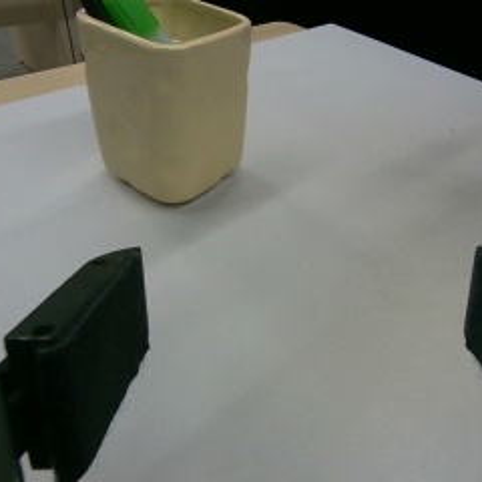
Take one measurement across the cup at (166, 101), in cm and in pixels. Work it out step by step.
True span ≈ 10.1 cm
Endpoints: (91, 101), (246, 101)
Span in the image = 246 - 91 = 155 px
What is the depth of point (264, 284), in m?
0.268
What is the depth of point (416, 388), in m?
0.226
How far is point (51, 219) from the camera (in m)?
0.289
